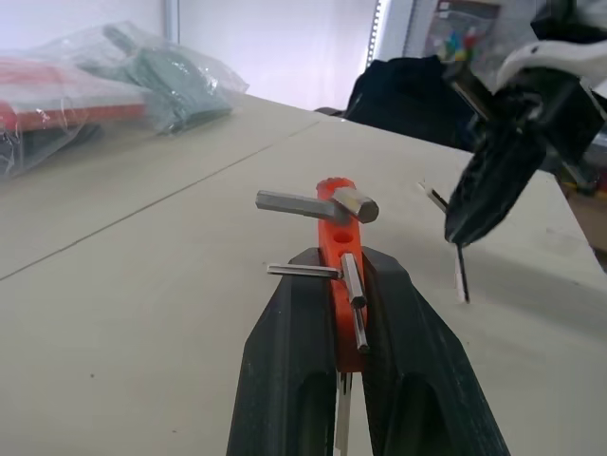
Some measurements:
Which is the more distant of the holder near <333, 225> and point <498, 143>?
Comparing point <498, 143> and the holder near <333, 225>, the more distant object is point <498, 143>.
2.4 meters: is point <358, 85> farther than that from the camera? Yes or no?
no
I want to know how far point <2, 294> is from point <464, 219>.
The distance from point <2, 294> to point <464, 219> is 0.264 meters.
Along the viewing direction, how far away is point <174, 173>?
The z-distance from the camera to point <174, 173> is 0.371 meters.
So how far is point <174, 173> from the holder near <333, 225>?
A straight line from point <174, 173> to the holder near <333, 225> would be 0.319 meters long.
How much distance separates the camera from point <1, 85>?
The estimated depth of point <1, 85> from the camera is 0.300 meters.
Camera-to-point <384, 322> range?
The camera depth at point <384, 322> is 0.067 meters.
